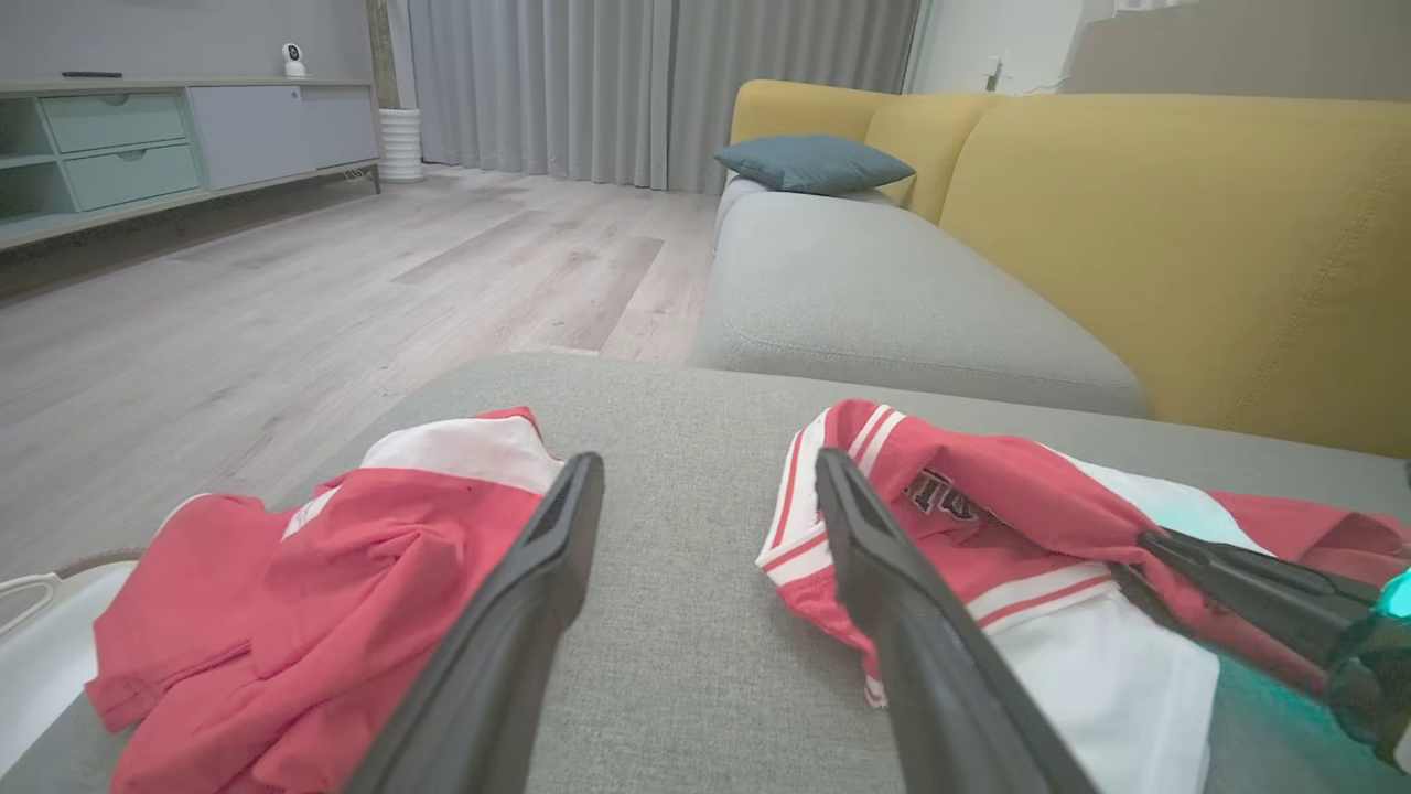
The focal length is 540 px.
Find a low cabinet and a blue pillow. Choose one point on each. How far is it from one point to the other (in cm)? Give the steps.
Low cabinet: pixel (164, 131), depth ≈ 155.8 cm
Blue pillow: pixel (815, 162), depth ≈ 160.0 cm
Gap across the image ≈ 200.6 cm
Depth gap = 160.0 − 155.8 = 4.2 cm
Straight-line distance = √(gap across the image² + depth gap²) = √(200.6² + 4.2²) = 200.6 cm
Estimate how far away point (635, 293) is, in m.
1.715
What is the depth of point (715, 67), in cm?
323.5
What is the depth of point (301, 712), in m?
0.153
